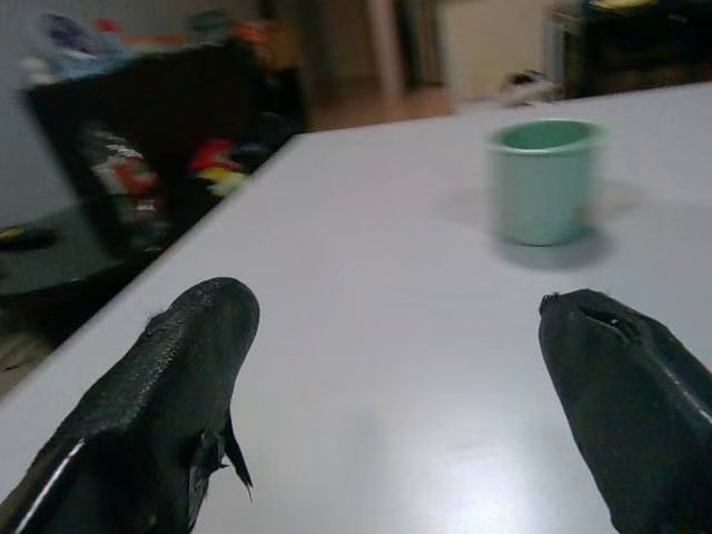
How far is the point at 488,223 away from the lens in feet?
1.319

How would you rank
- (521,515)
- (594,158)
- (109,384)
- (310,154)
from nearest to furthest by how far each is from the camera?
1. (109,384)
2. (521,515)
3. (594,158)
4. (310,154)

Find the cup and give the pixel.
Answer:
(544,180)

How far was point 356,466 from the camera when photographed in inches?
8.73

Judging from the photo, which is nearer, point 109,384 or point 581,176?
point 109,384

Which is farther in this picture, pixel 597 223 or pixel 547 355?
pixel 597 223

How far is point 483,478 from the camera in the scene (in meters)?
0.204

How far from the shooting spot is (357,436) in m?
0.237

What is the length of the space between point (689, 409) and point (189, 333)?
73 millimetres

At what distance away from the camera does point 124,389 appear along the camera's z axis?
2.43 inches

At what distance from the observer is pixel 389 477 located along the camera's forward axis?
213 mm

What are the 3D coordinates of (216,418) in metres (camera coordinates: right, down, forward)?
(-0.025, 0.026, 0.079)

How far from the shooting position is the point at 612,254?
33.3cm

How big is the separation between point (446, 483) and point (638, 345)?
15.9cm

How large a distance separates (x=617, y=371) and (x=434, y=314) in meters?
0.239

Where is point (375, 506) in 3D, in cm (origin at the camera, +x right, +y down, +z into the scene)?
(0.7, 10.7, 20.3)

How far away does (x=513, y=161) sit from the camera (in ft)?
1.053
